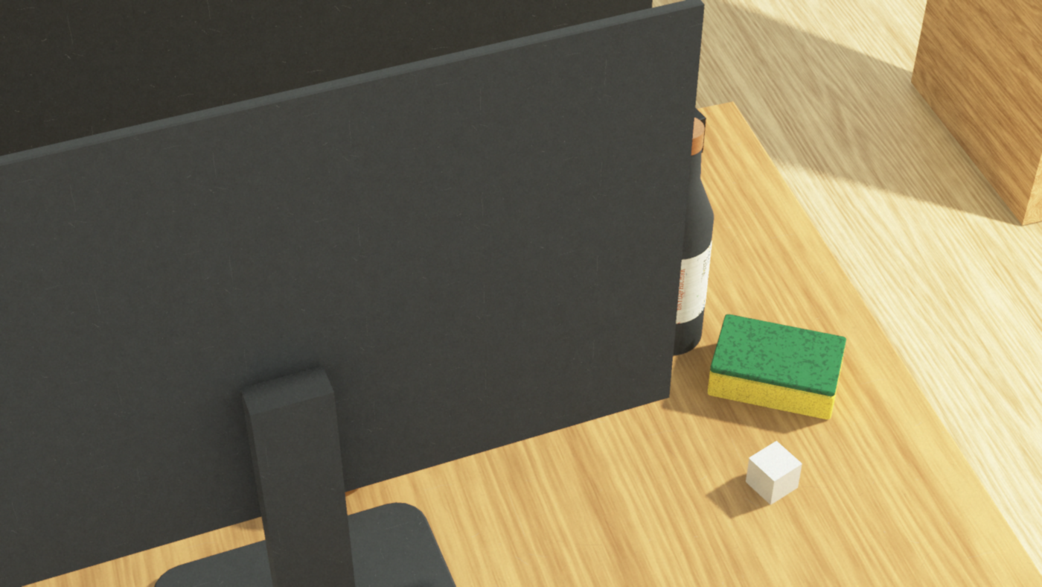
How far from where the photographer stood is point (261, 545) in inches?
53.51

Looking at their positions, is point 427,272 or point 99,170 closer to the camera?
point 99,170

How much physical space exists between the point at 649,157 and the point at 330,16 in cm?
83.4

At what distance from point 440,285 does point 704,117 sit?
0.63 m

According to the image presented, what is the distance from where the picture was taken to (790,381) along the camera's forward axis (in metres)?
1.45

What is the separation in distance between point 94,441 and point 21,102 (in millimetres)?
820

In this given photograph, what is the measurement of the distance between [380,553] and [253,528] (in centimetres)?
10.9

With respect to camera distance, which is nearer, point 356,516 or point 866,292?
point 356,516

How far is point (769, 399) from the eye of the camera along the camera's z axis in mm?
1467

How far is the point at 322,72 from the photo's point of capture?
6.278ft

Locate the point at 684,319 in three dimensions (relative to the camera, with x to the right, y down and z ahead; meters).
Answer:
(0.140, 0.022, 1.490)

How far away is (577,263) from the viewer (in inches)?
45.38

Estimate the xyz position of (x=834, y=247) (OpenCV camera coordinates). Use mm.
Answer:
(485, -71, 2685)

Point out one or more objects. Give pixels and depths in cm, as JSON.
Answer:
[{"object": "sponge", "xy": [776, 366], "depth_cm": 146.3}]

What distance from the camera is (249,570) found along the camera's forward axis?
1.34 meters

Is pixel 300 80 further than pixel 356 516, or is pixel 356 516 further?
pixel 300 80

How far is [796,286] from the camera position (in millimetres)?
1583

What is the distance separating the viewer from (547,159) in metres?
1.08
